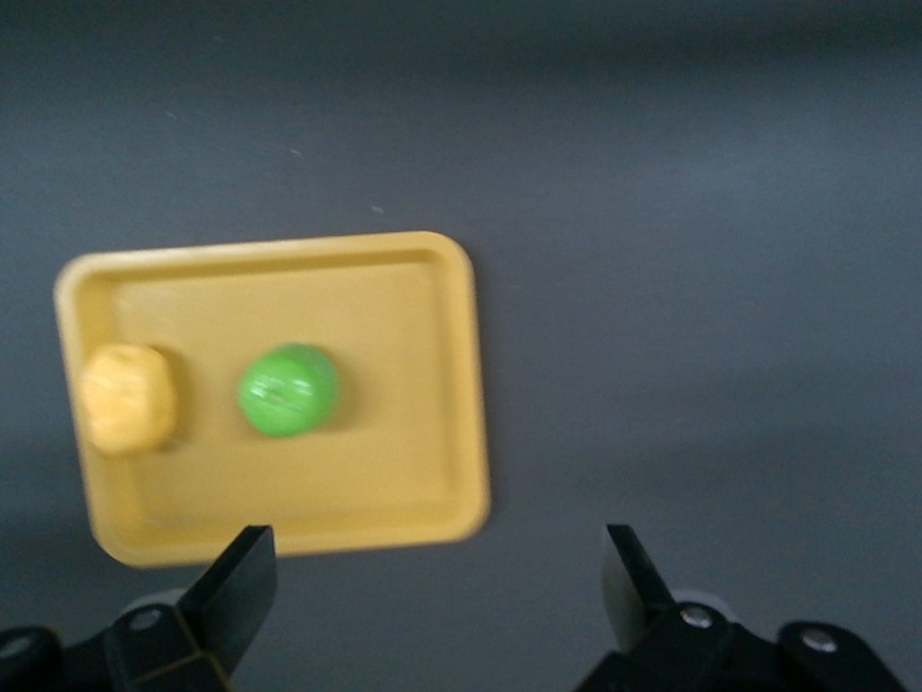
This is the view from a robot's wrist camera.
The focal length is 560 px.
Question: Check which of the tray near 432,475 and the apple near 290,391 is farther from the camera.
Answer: It would be the tray.

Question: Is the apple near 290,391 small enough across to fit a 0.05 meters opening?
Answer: no

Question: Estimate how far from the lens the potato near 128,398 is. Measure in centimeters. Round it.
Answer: The camera is 44 centimeters from the potato near 128,398.

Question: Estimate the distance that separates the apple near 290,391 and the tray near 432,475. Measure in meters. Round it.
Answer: ~0.15 meters

